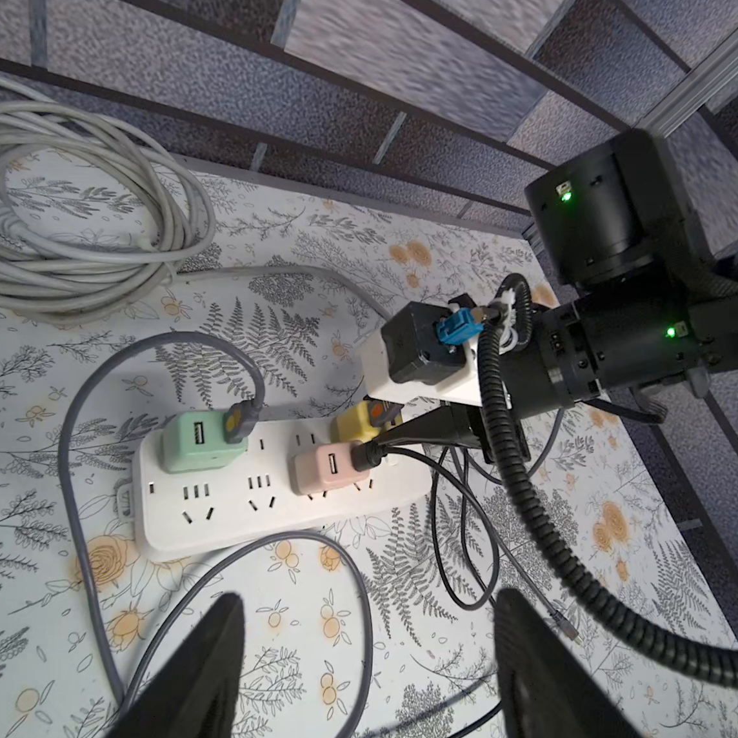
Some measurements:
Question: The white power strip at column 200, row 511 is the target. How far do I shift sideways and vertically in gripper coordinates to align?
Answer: left by 10.3 centimeters / down by 11.4 centimeters

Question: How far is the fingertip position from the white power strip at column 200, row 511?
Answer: 20.9 centimeters

